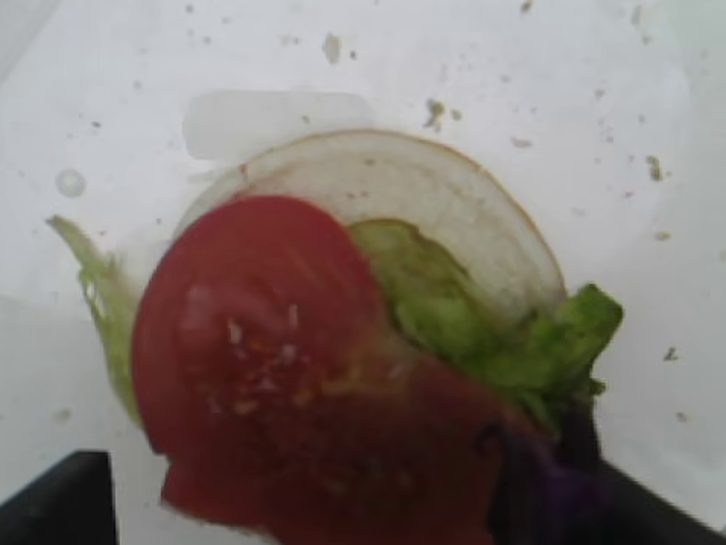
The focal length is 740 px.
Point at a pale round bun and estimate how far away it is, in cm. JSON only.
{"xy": [360, 175], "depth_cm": 14.5}
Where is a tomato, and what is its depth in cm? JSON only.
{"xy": [307, 428], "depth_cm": 13.9}
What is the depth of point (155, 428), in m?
0.140
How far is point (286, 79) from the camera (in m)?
0.154
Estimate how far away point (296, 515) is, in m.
0.143
